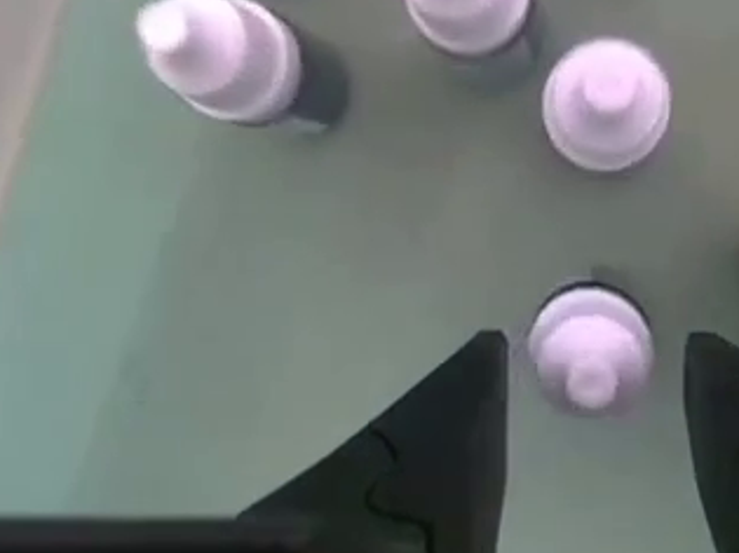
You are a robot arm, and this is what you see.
Tell which is farther away: the upright bottle at <590, 347> or the surface at <526, 331>. Answer in a sentence. Answer: Given the upright bottle at <590, 347> and the surface at <526, 331>, the farther one from the lens is the surface at <526, 331>.
what is distance of the surface at <557, 378> to the camera
Answer in a sentence. Answer: The range from the camera to the surface at <557, 378> is 4.0 in.
Depth check: which is nearer the camera, the surface at <202, 66> or the surface at <224, 467>? Answer in a sentence. Answer: In the comparison between the surface at <202, 66> and the surface at <224, 467>, the closer to the camera is the surface at <202, 66>.
